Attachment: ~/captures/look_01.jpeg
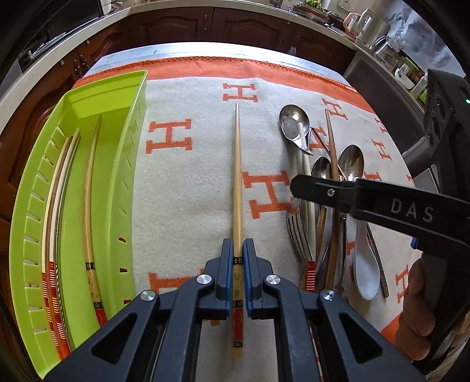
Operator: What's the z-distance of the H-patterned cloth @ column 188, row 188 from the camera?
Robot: 14.7 centimetres
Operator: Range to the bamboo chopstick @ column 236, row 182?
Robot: 15.1 centimetres
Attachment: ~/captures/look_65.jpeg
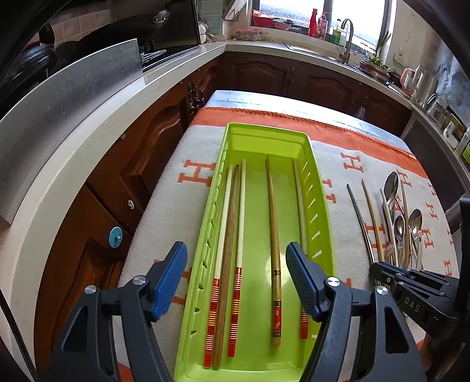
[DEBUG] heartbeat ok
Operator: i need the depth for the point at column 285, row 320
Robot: 14.0 centimetres
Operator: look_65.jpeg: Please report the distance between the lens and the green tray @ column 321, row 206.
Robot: 17.2 centimetres
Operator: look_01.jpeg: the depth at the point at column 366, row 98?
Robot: 59.6 centimetres
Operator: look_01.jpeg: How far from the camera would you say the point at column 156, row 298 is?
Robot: 6.2 centimetres
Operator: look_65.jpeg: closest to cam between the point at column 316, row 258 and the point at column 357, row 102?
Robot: the point at column 316, row 258
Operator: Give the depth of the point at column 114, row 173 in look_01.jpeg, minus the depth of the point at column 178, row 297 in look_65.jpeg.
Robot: -6.1 centimetres
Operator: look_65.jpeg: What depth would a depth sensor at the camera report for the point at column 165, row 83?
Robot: 27.6 centimetres
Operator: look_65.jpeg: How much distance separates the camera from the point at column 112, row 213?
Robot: 24.3 centimetres
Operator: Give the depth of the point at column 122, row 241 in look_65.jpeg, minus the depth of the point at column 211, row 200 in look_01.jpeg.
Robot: 12.0 centimetres
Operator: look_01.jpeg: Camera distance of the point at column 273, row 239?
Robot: 14.2 centimetres
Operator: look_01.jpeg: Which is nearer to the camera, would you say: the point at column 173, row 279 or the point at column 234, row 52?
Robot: the point at column 173, row 279
